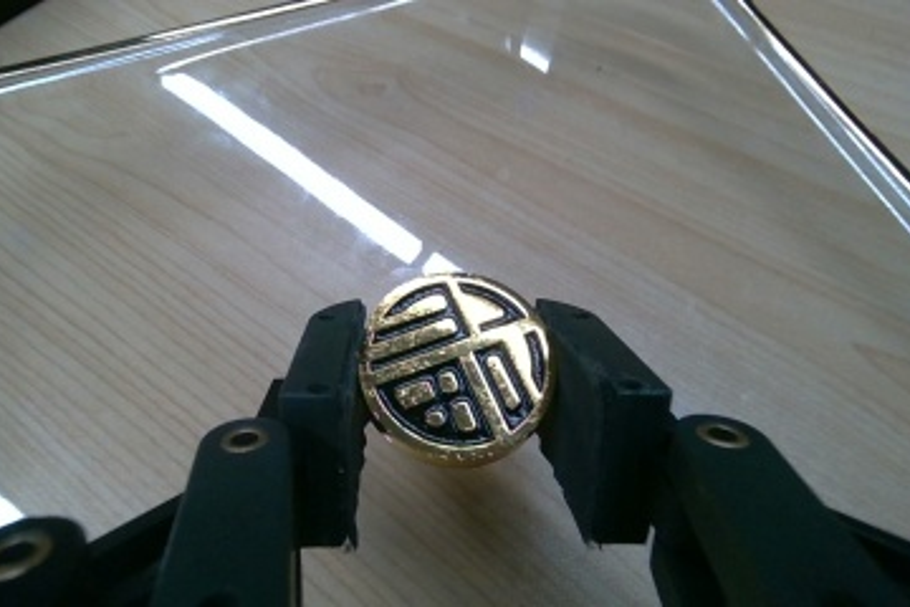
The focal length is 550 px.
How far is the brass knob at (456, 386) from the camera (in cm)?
8.4
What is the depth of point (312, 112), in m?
0.186
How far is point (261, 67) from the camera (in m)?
0.199
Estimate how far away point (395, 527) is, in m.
0.119
